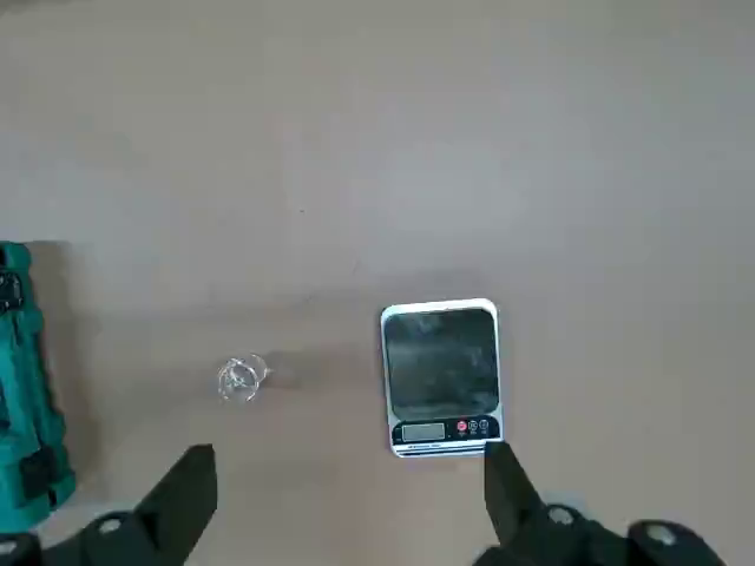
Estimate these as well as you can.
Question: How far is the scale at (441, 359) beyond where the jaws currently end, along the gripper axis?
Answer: around 0.416 metres

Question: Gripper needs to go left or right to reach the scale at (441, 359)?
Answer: right

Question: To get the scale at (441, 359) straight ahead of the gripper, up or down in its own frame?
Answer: down

